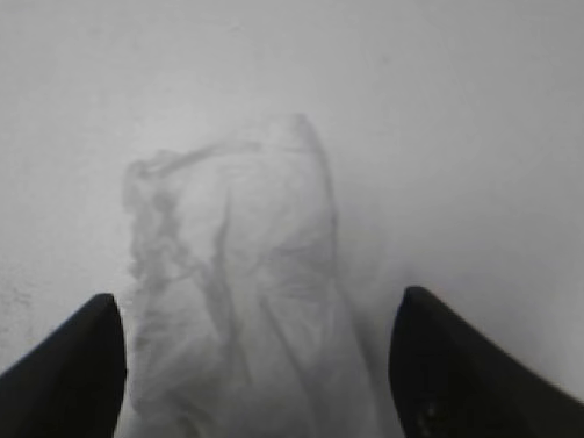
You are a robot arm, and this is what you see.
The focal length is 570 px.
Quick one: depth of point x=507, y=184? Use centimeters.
14

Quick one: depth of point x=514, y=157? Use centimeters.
14

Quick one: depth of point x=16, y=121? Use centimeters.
14

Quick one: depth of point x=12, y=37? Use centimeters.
14

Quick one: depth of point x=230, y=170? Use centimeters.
14

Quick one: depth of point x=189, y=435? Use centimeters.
14

